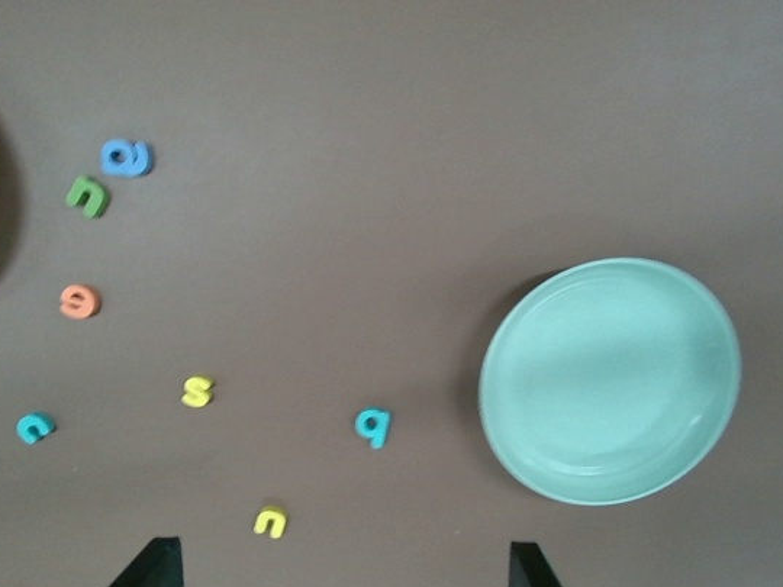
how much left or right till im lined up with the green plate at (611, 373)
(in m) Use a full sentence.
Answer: Centering the tool tip on the green plate at (611, 373) calls for a sideways translation of 0.191 metres right.
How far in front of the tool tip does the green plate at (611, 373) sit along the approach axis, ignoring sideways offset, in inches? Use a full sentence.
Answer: The forward offset of the green plate at (611, 373) from the gripper's fingertips along the gripper's pointing direction is 11.1 inches.
